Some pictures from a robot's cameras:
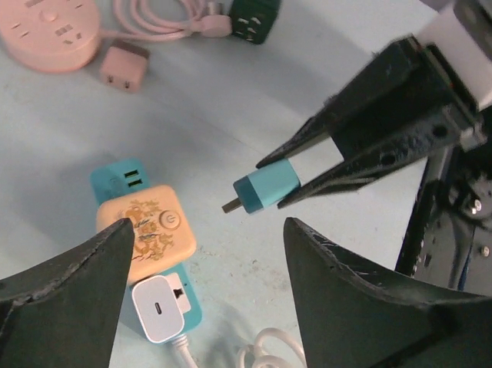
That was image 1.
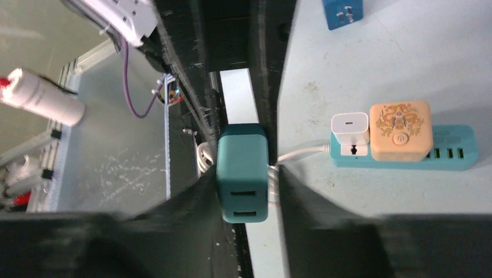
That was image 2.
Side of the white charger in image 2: right.
